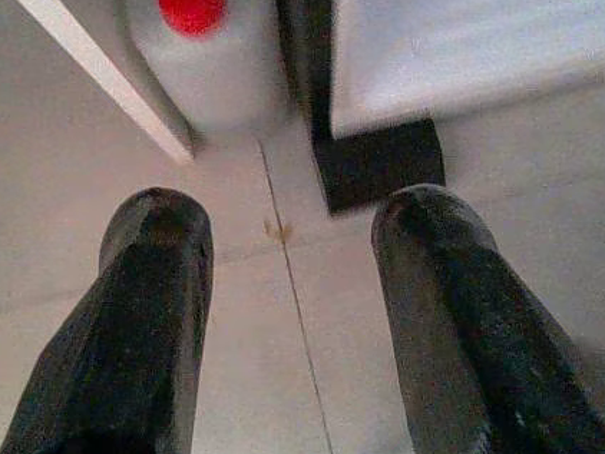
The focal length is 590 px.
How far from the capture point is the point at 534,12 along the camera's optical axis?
473 mm

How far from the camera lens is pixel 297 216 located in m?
0.562

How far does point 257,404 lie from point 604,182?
14.90 inches

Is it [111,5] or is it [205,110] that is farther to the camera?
[205,110]

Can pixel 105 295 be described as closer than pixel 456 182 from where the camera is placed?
Yes

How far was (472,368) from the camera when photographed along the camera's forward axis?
2.51 inches

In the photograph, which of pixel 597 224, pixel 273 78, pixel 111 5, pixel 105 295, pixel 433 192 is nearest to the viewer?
pixel 105 295

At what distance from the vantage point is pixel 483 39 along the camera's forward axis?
47.3 cm

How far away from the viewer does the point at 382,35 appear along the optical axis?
475mm

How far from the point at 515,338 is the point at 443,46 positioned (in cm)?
44.7

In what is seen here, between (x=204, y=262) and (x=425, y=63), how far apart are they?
1.391 ft

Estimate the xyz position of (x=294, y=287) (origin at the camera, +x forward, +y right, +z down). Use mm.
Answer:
(555, -9, 56)

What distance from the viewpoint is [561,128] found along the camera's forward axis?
0.560 m

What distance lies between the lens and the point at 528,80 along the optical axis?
492mm

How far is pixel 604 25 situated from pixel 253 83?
0.283 meters

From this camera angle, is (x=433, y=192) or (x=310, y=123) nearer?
(x=433, y=192)

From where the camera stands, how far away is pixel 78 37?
1.025ft

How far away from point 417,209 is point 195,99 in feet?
1.167

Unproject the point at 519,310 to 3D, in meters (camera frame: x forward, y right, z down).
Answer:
(0.069, 0.025, 0.009)

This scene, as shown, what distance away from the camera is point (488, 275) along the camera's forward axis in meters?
0.074

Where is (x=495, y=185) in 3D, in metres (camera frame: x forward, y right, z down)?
(0.556, 0.178, -0.039)

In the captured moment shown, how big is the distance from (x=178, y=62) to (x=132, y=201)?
30.0 cm

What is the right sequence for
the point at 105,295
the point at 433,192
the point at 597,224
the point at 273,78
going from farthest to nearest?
the point at 597,224
the point at 273,78
the point at 433,192
the point at 105,295
